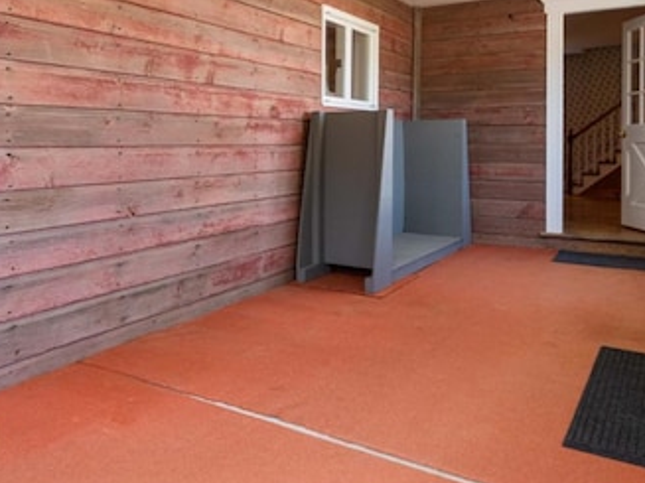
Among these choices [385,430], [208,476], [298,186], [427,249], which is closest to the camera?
[208,476]

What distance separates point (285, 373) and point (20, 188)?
1.35m

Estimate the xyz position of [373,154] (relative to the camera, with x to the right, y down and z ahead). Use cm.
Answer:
(32, -58, 418)

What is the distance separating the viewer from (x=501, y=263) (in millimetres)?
5405

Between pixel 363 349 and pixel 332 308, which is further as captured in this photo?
pixel 332 308

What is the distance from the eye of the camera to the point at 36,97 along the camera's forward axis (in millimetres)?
2430

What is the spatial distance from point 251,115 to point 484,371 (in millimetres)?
2033

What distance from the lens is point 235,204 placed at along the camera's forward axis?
3.82m

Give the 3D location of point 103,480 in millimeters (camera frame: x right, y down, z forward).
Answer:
(-640, 689, 1828)

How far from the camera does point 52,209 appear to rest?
256 centimetres

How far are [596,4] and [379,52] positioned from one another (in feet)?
6.32

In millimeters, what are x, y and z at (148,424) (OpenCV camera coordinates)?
(-610, 634, 2194)

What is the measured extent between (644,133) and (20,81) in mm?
5477

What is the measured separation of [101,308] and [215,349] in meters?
0.58

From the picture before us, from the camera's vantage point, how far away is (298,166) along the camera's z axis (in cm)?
444

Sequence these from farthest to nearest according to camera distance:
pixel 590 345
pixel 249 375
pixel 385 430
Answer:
pixel 590 345 → pixel 249 375 → pixel 385 430

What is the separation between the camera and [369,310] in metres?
3.80

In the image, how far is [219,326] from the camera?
3407 mm

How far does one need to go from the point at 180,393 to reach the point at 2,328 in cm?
76

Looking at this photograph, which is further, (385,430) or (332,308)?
(332,308)

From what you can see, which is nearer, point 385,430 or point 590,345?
point 385,430

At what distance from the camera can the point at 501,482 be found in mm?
1970

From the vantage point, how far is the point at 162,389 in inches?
98.8
